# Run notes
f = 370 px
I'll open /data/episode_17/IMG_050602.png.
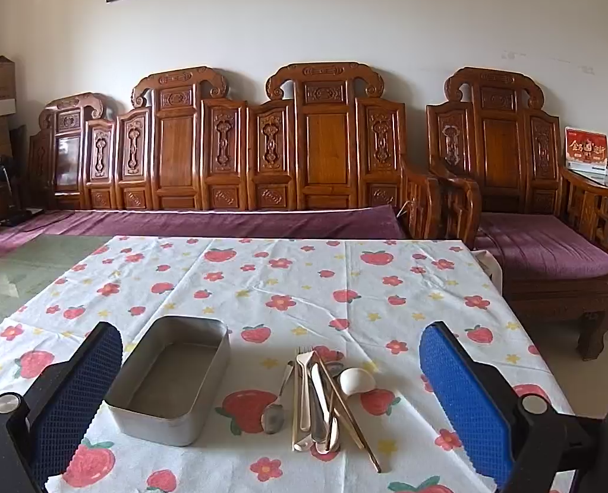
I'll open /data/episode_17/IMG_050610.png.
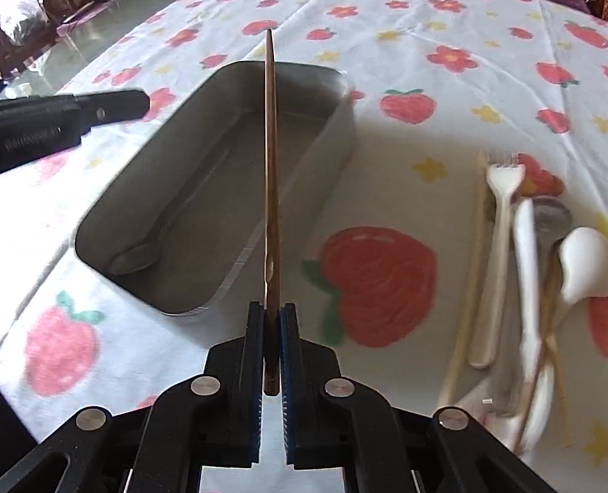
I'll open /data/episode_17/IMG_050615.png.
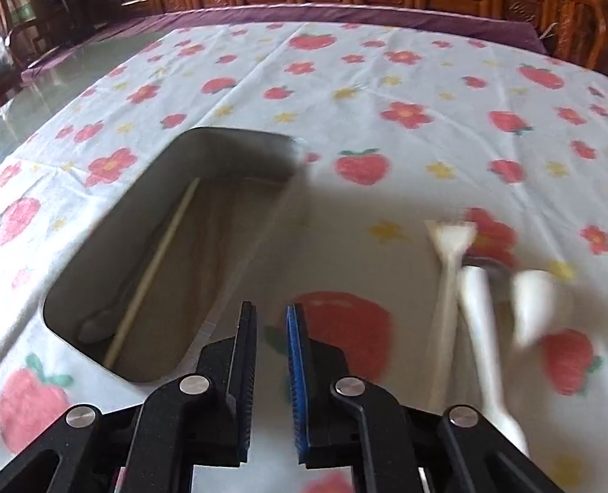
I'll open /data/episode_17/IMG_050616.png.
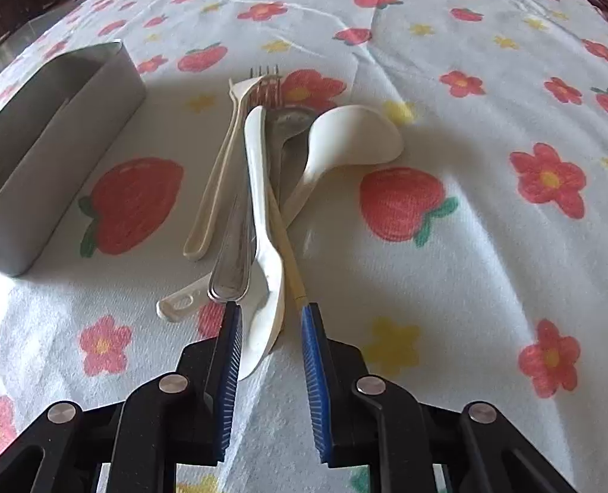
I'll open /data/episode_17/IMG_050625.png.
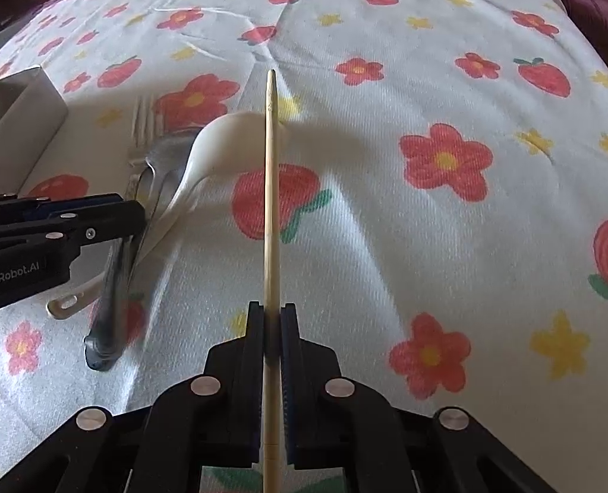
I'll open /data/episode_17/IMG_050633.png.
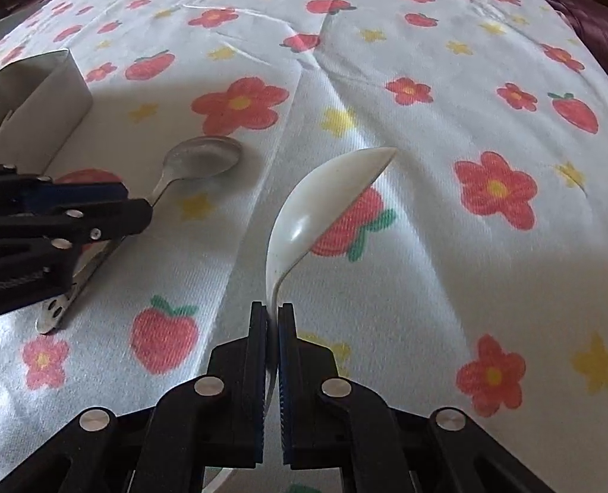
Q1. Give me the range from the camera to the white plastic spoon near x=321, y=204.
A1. 4.6 inches.

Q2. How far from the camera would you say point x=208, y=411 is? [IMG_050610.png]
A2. 2.9 inches.

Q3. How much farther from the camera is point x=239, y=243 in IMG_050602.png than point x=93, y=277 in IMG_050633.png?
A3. 31.1 inches.

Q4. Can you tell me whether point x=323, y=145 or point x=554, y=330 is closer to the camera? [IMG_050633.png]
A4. Point x=554, y=330.

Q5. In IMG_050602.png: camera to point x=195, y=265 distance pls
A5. 33.0 inches.

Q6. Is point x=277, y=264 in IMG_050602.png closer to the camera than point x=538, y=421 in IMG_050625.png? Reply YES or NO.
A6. NO.

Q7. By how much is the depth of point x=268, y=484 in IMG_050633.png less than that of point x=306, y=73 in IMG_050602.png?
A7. 53.5 inches.

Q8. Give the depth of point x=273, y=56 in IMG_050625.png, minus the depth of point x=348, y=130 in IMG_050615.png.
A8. -4.0 inches.

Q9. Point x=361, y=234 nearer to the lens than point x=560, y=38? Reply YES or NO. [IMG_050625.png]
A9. YES.

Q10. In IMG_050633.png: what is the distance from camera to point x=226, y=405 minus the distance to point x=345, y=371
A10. -2.7 inches.

